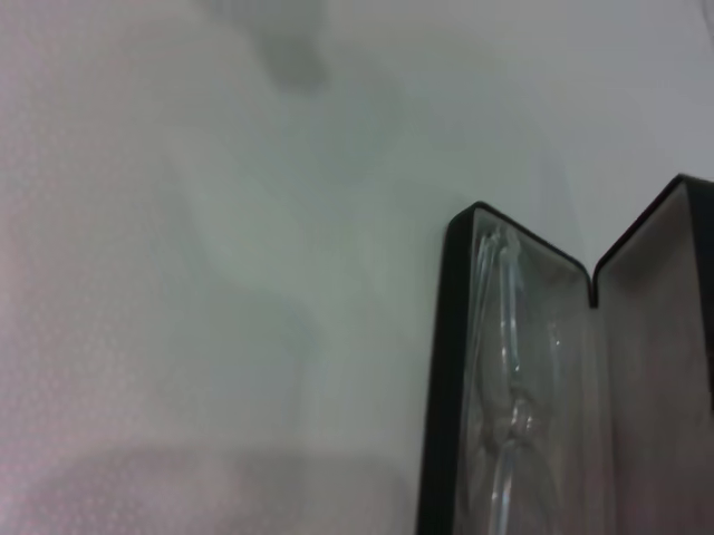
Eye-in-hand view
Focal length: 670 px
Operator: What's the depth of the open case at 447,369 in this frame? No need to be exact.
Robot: 22 centimetres
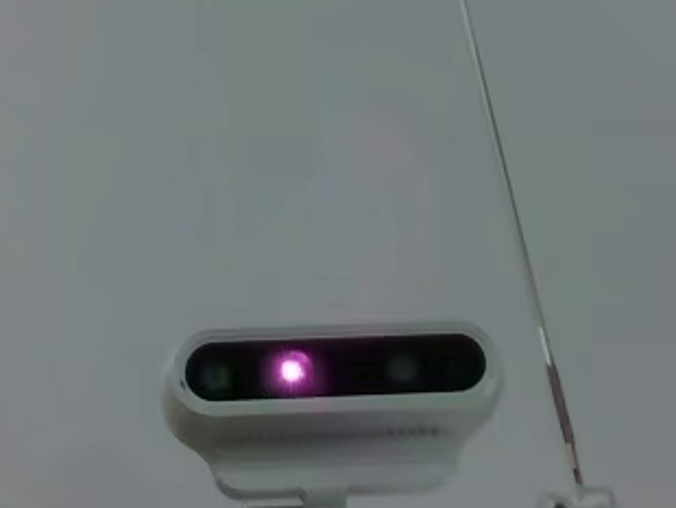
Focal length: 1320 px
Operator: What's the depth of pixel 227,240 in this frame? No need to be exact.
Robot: 76 centimetres
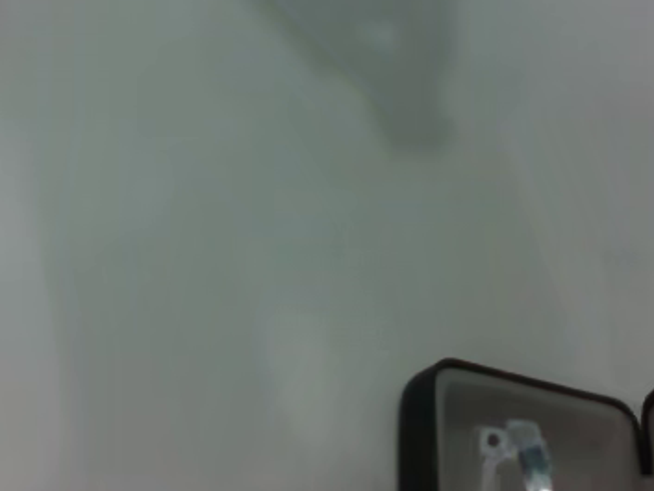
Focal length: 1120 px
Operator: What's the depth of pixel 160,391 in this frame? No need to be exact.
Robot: 25 centimetres
